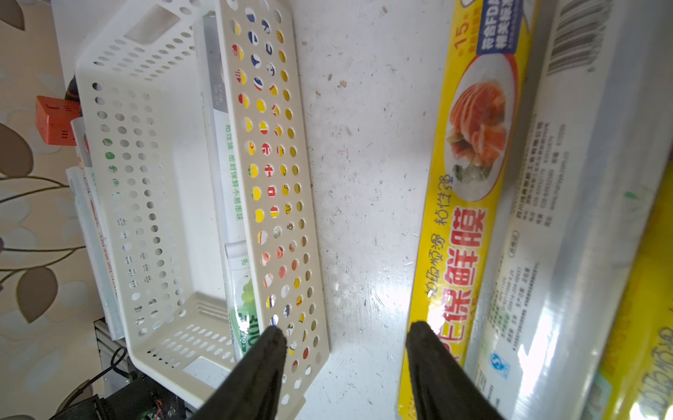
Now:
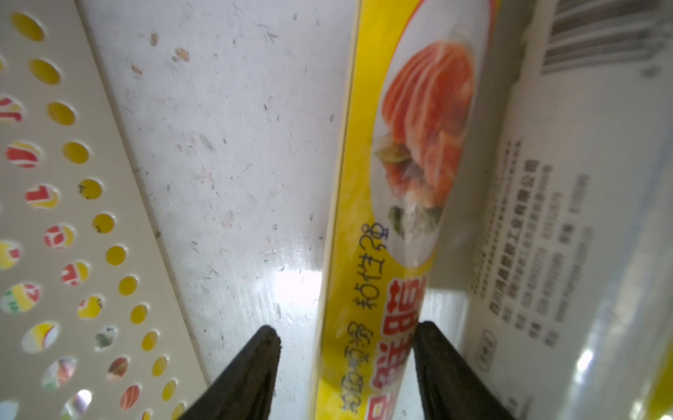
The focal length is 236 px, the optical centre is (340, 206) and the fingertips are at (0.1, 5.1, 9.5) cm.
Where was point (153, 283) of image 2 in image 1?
[307, 212]
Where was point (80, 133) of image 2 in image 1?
[293, 125]
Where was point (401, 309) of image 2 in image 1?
[462, 228]
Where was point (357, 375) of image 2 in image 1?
[435, 268]
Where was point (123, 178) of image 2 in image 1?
[302, 151]
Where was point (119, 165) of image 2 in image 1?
[301, 143]
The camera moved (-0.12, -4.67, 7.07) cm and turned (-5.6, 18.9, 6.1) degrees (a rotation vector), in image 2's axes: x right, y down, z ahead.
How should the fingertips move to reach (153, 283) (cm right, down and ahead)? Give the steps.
In image 1: (307, 212)
Lens distortion: small
Corrected for the turn = (307, 212) rotated by (5.6, -18.9, -6.1) degrees = (220, 196)
Parallax in y = 196 - 283 = -87 px
Pixels from centre = 196 - 206 = -10 px
Depth = (focal length · move down - pixels from centre · move ahead) / parallax = (236 · (-4.67) - (-10) · 7.07) / (-87) = (-1102.12 - (-70.7)) / (-87) = -1031.42 / (-87) = 11.9 cm
Right of the camera ≈ -9.5 cm
Down from the camera ≈ 3.6 cm
From the fingertips = (right, down, depth) - fingertips = (-9.5, 3.6, 11.9) - (0.1, 5.1, 9.5) = (-9.6, -1.5, 2.4) cm
Between the fingers? no
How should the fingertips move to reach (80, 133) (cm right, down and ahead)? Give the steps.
In image 1: (293, 125)
Lens distortion: small
Corrected for the turn = (293, 125) rotated by (5.6, -18.9, -6.1) degrees = (187, 95)
Parallax in x = 187 - 80 = 107 px
Pixels from centre = 187 - 340 = -153 px
Depth = (focal length · move right - pixels from centre · move ahead) / parallax = (236 · (-0.12) - (-153) · 7.07) / 107 = (-28.32 - (-1081.71)) / 107 = 1053.39 / 107 = 9.8 cm
Right of the camera ≈ -10.8 cm
Down from the camera ≈ -2.8 cm
From the fingertips = (right, down, depth) - fingertips = (-10.8, -2.8, 9.8) - (0.1, 5.1, 9.5) = (-10.9, -7.9, 0.3) cm
Between the fingers? no
